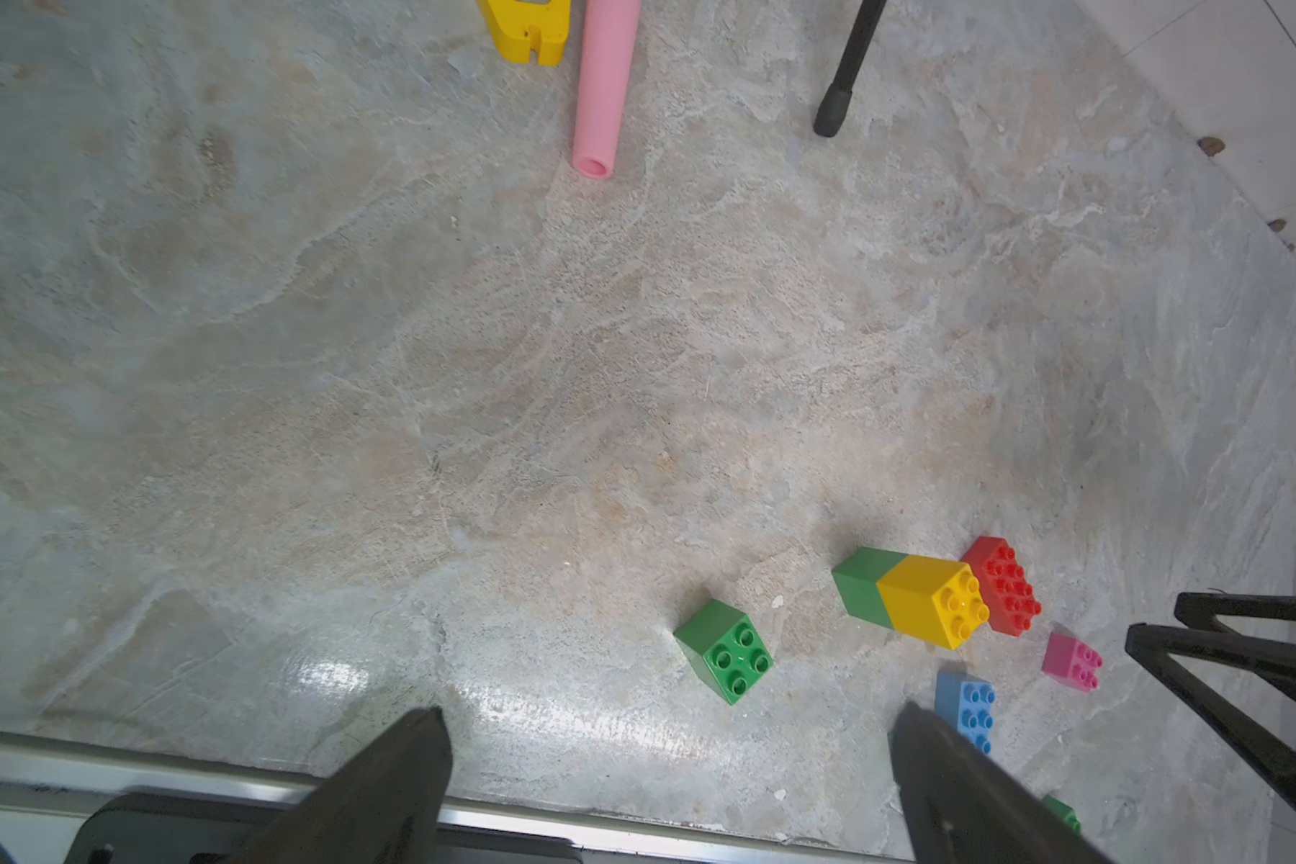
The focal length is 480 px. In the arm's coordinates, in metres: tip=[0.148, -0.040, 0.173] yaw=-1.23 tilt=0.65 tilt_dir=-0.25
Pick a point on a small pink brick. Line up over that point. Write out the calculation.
Small pink brick: pixel (1073, 661)
Going straight down, the gripper lands at: (546, 579)
Error right in the image ≈ 0.395 m
Error up in the image ≈ -0.084 m
Image right, in the arm's axes = (cos(yaw), sin(yaw)) = (cos(-1.23), sin(-1.23)) = (0.334, -0.942)
Image up, in the arm's axes = (-sin(yaw), cos(yaw)) = (0.942, 0.334)
Move = error right × image right + error up × image up = 0.395 × (0.334, -0.942) + (-0.084) × (0.942, 0.334) = (0.053, -0.400) m
Target = tip + move = (0.148, -0.040) + (0.053, -0.400) = (0.201, -0.440) m
Length of the move = √(0.053² + (-0.400)²) = 0.403 m
Lined up already (within 0.02 m)? 0.403 ≥ 0.02, so no
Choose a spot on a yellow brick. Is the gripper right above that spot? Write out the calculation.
Yellow brick: pixel (929, 589)
Going straight down, the gripper lands at: (546, 579)
Error right in the image ≈ 0.183 m
Error up in the image ≈ -0.007 m
Image right, in the arm's axes = (cos(yaw), sin(yaw)) = (cos(-1.23), sin(-1.23)) = (0.334, -0.942)
Image up, in the arm's axes = (-sin(yaw), cos(yaw)) = (0.942, 0.334)
Move = error right × image right + error up × image up = 0.183 × (0.334, -0.942) + (-0.007) × (0.942, 0.334) = (0.055, -0.175) m
Target = tip + move = (0.148, -0.040) + (0.055, -0.175) = (0.203, -0.215) m
Length of the move = √(0.055² + (-0.175)²) = 0.183 m
Lined up (within 0.02 m)? 0.183 ≥ 0.02, so no
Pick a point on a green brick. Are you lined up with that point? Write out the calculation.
Green brick: pixel (722, 646)
Going straight down, the gripper lands at: (546, 579)
Error right in the image ≈ 0.080 m
Error up in the image ≈ -0.029 m
Image right, in the arm's axes = (cos(yaw), sin(yaw)) = (cos(-1.23), sin(-1.23)) = (0.334, -0.942)
Image up, in the arm's axes = (-sin(yaw), cos(yaw)) = (0.942, 0.334)
Move = error right × image right + error up × image up = 0.080 × (0.334, -0.942) + (-0.029) × (0.942, 0.334) = (-0.001, -0.085) m
Target = tip + move = (0.148, -0.040) + (-0.001, -0.085) = (0.147, -0.125) m
Length of the move = √((-0.001)² + (-0.085)²) = 0.085 m
Lined up (within 0.02 m)? 0.085 ≥ 0.02, so no
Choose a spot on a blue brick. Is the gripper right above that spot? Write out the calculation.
Blue brick: pixel (967, 697)
Going straight down, the gripper lands at: (546, 579)
Error right in the image ≈ 0.274 m
Error up in the image ≈ -0.090 m
Image right, in the arm's axes = (cos(yaw), sin(yaw)) = (cos(-1.23), sin(-1.23)) = (0.334, -0.942)
Image up, in the arm's axes = (-sin(yaw), cos(yaw)) = (0.942, 0.334)
Move = error right × image right + error up × image up = 0.274 × (0.334, -0.942) + (-0.090) × (0.942, 0.334) = (0.007, -0.288) m
Target = tip + move = (0.148, -0.040) + (0.007, -0.288) = (0.155, -0.328) m
Length of the move = √(0.007² + (-0.288)²) = 0.288 m
Lined up (within 0.02 m)? 0.288 ≥ 0.02, so no
